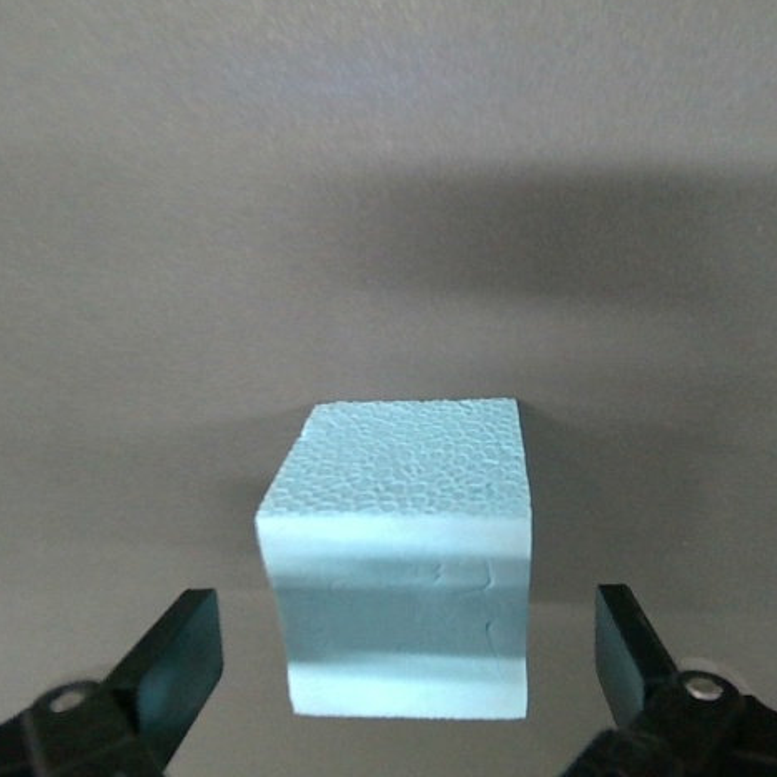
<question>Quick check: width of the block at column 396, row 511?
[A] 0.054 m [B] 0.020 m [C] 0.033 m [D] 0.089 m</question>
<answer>[A]</answer>
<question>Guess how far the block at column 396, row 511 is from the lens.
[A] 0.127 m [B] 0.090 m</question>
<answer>[A]</answer>
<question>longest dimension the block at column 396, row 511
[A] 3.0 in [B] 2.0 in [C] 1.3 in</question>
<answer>[A]</answer>
